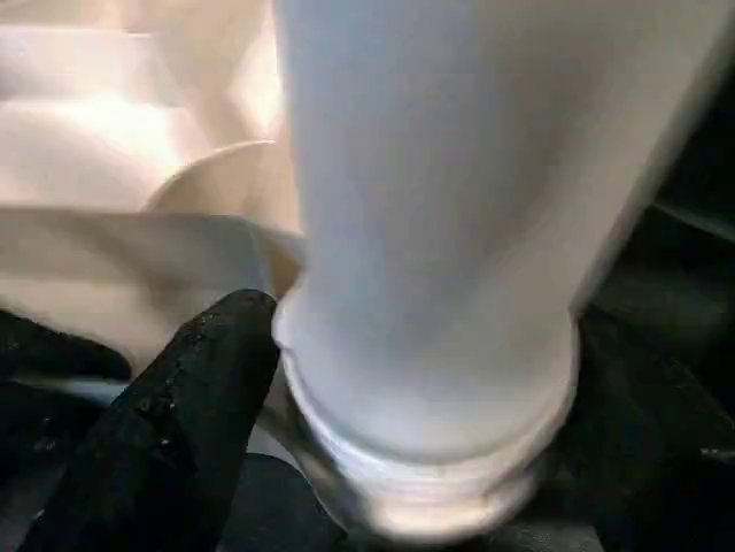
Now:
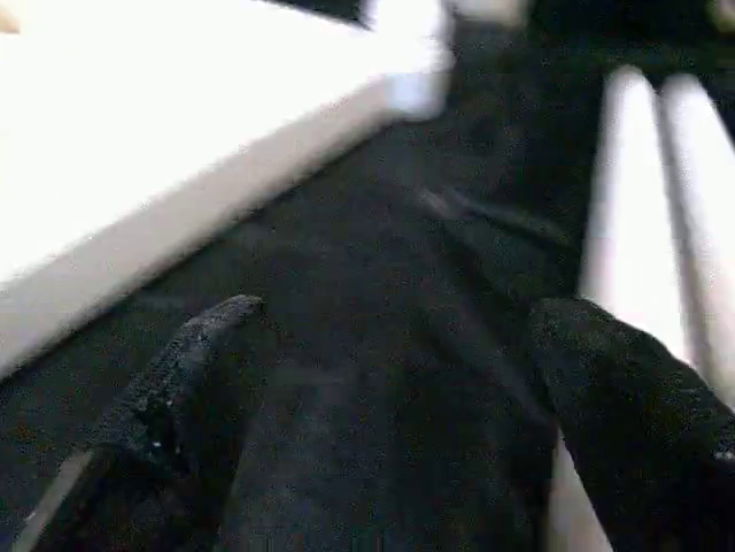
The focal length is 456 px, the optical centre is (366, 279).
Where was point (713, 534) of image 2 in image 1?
on the gripper
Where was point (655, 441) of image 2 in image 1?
on the gripper
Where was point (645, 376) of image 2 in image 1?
on the gripper
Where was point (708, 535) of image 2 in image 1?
on the gripper
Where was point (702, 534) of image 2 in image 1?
on the gripper
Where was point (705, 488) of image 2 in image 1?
on the gripper
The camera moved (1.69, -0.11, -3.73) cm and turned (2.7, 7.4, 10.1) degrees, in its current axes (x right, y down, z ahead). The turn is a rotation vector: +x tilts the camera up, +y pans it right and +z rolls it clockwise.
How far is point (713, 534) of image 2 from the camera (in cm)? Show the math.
Match in image 1: it moves with the camera, so can't triangulate
Depth ≈ 5.5 cm
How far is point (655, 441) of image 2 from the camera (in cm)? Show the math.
Match in image 1: it moves with the camera, so can't triangulate
Depth ≈ 6.1 cm
